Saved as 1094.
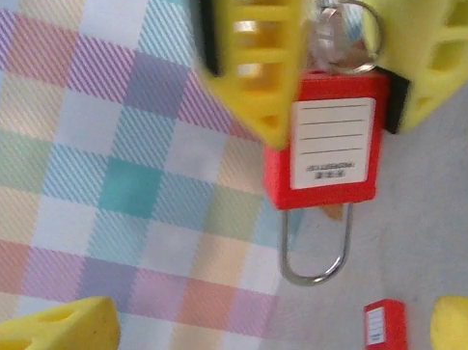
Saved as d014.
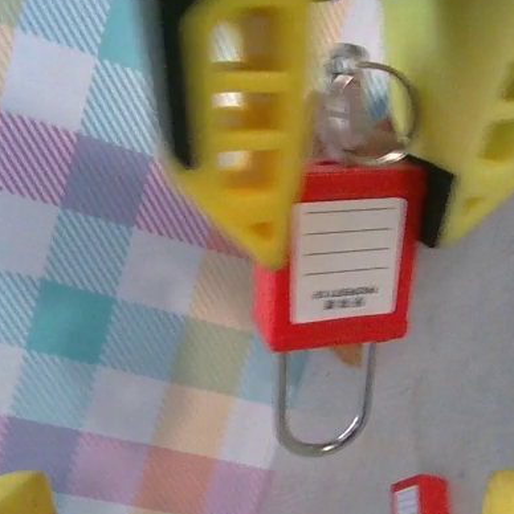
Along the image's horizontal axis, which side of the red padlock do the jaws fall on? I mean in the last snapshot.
Left.
